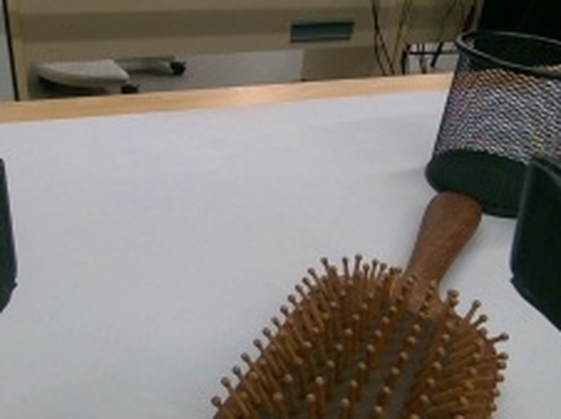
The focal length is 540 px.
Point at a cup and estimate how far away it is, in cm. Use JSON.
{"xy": [525, 85], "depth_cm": 30.9}
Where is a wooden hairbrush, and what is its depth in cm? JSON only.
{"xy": [376, 368], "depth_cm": 20.0}
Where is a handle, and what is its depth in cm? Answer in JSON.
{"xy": [445, 231], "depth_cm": 29.4}
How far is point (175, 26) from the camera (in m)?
1.532
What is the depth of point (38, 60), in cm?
146.3
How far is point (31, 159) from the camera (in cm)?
38.2
